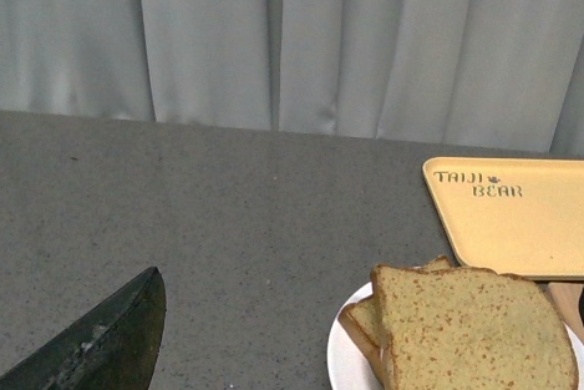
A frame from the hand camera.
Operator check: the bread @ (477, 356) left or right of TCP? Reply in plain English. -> To center on the bread @ (477, 356), the arm must translate right.
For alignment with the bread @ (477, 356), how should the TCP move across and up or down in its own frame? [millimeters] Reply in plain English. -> To center the bread @ (477, 356) on the tool axis, the gripper moves 95 millimeters right and 198 millimeters down.
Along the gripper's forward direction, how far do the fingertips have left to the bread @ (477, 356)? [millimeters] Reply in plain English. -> Measured along the approach axis, the fingertips are short of the bread @ (477, 356) by 159 millimeters.
